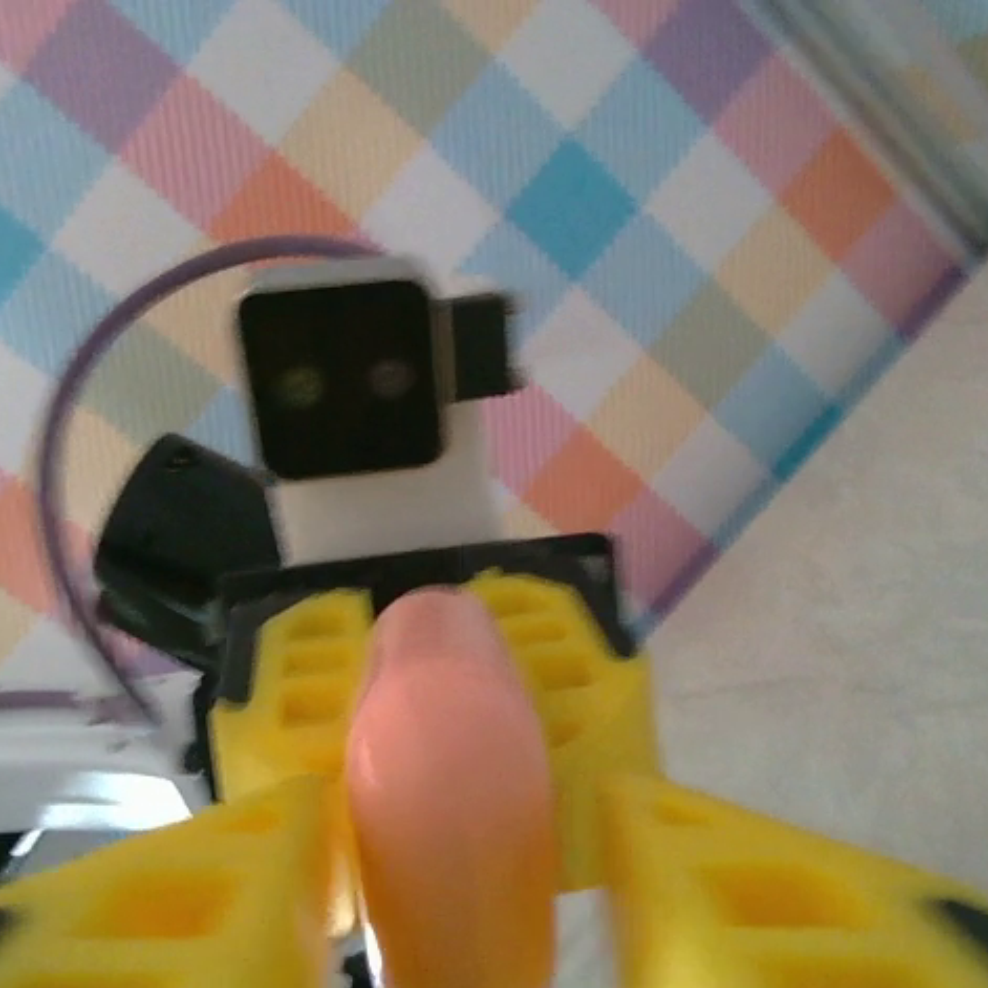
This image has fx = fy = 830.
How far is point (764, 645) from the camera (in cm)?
61.3
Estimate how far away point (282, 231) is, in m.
0.677
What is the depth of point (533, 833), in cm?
8.1
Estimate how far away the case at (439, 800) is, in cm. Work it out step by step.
True span ≈ 2.0 cm
Endpoints: (350, 806), (551, 794)
Apparent span = √((551 − 350)² + (806 − 794)²) = 201 px
Distance = focal length × true span ÷ apparent span = 830 × 2.0 ÷ 201 = 8.3 cm
